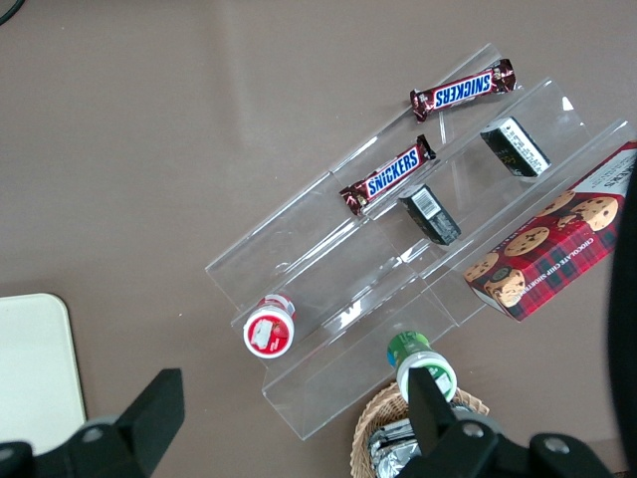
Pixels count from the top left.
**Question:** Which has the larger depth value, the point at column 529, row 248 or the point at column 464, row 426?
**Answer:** the point at column 529, row 248

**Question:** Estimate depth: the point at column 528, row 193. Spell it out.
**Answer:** fifty-one centimetres

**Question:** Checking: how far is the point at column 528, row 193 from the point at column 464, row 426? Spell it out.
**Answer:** forty-eight centimetres

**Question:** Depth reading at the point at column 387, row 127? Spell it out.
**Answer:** fifty-eight centimetres

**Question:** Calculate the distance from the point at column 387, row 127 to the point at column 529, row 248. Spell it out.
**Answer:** twenty-eight centimetres

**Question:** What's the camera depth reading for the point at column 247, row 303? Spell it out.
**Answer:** fifty-nine centimetres

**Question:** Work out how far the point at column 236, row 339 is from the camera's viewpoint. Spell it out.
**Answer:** sixty centimetres

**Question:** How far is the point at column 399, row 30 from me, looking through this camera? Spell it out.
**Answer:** fifty-seven centimetres

